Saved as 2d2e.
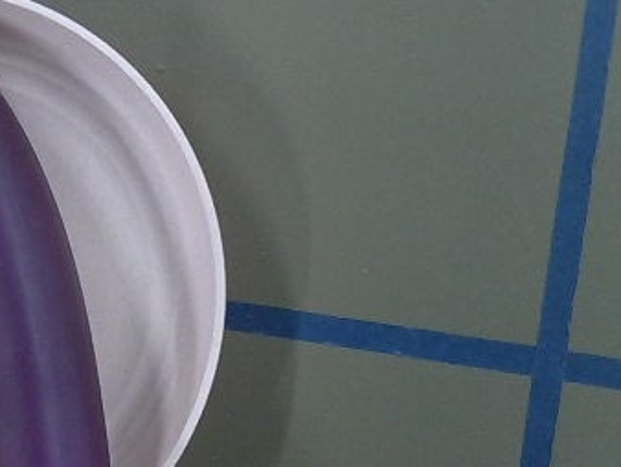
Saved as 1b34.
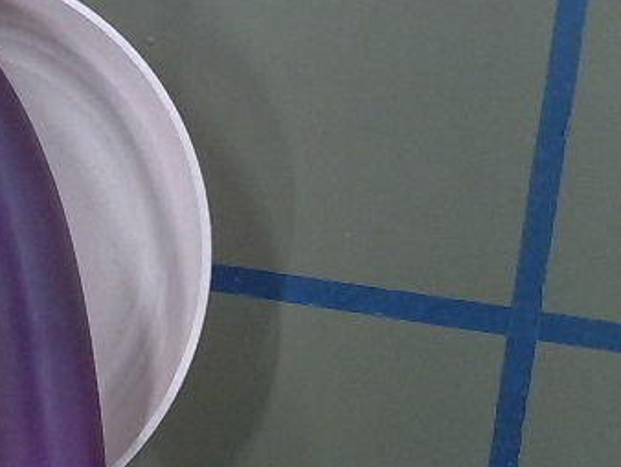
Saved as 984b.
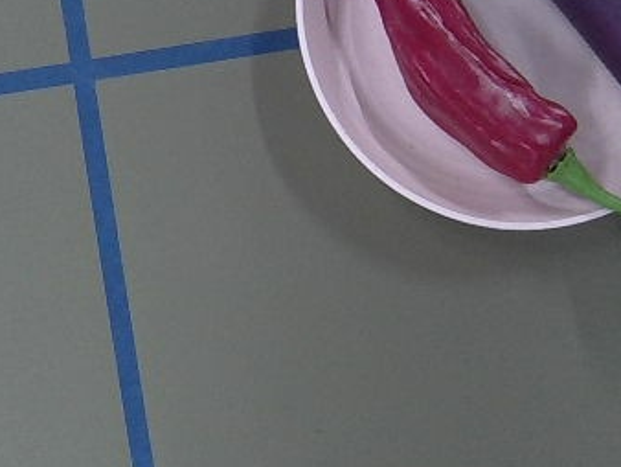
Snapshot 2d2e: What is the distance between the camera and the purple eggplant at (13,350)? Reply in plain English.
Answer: That's 23.9 centimeters.
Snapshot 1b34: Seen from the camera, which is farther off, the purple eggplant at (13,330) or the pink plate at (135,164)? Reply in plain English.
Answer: The pink plate sits farther back.
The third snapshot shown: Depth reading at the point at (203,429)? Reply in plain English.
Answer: Roughly 40.0 centimeters.
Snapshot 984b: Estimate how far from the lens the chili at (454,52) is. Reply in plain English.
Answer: 37.0 centimeters from the camera.
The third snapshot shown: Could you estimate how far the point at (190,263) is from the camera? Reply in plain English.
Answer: 39.9 centimeters, roughly.
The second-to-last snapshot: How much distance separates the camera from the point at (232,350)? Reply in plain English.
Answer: That's 30.2 centimeters.
